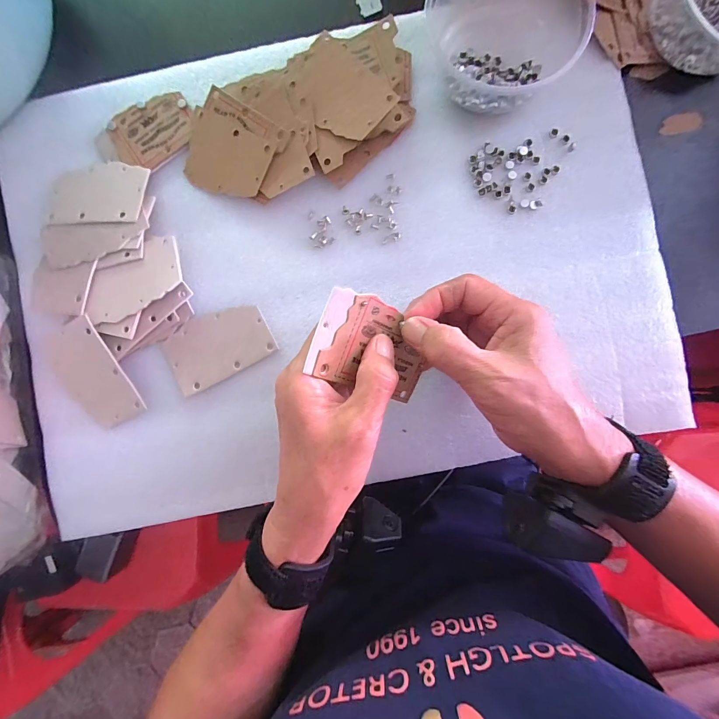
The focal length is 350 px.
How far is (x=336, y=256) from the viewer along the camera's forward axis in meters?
0.281

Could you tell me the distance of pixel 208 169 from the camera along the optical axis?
285mm

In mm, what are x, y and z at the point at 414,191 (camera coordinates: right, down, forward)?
(45, -135, 279)

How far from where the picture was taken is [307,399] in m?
0.188

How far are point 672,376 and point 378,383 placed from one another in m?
0.245

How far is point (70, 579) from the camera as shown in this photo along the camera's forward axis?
53.5 centimetres

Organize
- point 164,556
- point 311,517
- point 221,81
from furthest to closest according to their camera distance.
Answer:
point 164,556, point 221,81, point 311,517

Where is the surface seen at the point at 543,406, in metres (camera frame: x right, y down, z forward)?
(0.096, 0.025, 0.181)

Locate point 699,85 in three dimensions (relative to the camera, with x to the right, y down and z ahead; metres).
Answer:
(0.284, -0.228, 0.289)

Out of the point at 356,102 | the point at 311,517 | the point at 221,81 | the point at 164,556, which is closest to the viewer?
the point at 311,517

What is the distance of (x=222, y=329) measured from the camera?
0.283 m

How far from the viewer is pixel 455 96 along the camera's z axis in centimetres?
26.9

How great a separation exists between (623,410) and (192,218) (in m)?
0.380

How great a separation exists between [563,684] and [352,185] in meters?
0.339

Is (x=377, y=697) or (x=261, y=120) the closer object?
(x=377, y=697)

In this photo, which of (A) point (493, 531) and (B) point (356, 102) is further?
(A) point (493, 531)

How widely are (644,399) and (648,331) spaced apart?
2.09 inches

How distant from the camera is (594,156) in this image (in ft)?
0.896

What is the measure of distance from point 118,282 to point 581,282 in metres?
0.361

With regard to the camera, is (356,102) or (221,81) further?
(221,81)

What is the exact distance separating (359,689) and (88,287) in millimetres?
329

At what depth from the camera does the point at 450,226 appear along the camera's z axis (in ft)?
0.907

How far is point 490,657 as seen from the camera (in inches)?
7.56
